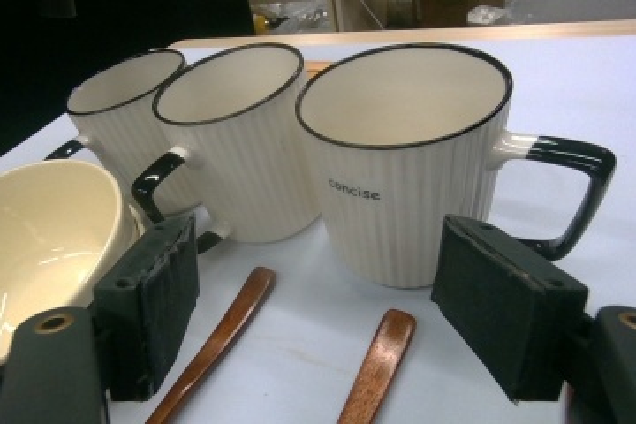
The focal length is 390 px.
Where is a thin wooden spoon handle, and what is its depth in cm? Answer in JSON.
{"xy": [396, 331], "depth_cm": 18.2}
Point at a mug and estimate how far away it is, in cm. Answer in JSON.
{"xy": [211, 122], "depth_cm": 18.2}
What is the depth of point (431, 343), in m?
0.179
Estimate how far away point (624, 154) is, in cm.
23.1
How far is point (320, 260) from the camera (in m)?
0.230
